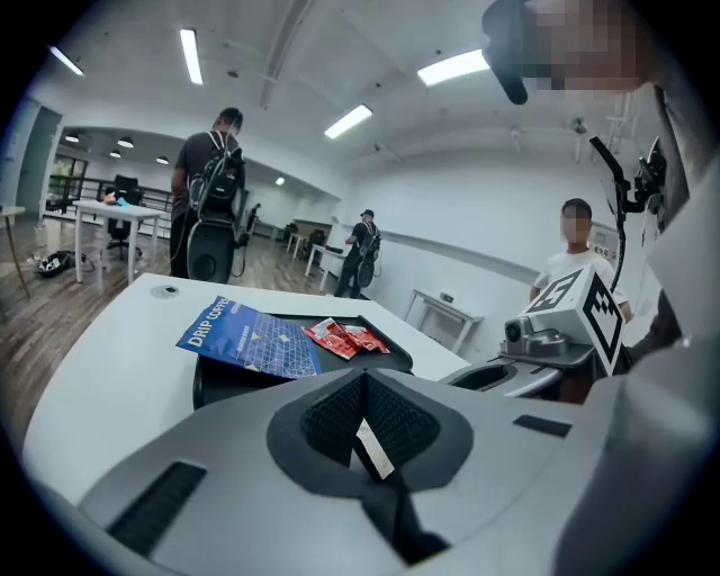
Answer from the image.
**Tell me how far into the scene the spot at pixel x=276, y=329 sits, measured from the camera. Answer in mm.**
Maybe 164 millimetres.

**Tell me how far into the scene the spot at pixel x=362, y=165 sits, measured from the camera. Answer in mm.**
Maybe 3744 millimetres.

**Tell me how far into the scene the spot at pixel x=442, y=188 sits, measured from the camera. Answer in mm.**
Maybe 2302 millimetres.

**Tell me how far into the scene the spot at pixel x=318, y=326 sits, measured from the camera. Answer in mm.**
Maybe 224 millimetres.

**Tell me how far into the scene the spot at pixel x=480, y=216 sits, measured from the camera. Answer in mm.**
Maybe 1874 millimetres.

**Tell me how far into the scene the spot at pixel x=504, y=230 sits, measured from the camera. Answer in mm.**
Maybe 1649 millimetres.

